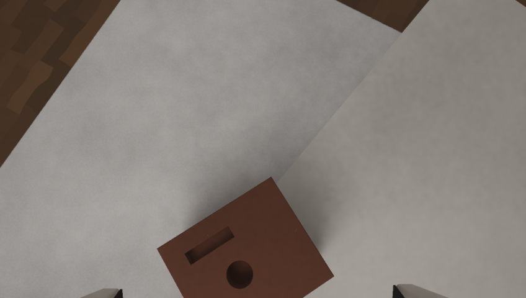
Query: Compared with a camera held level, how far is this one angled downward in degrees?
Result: 79°.
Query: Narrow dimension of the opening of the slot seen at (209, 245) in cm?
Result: 0.6cm.
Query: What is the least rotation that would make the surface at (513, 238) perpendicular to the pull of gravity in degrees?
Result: 0°.
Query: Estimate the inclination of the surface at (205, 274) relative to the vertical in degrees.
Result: 90°.
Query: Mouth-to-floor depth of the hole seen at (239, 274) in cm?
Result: 0.9cm.
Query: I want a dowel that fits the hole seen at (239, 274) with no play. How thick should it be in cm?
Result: 1.2cm.
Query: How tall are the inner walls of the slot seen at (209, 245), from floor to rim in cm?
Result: 0.4cm.
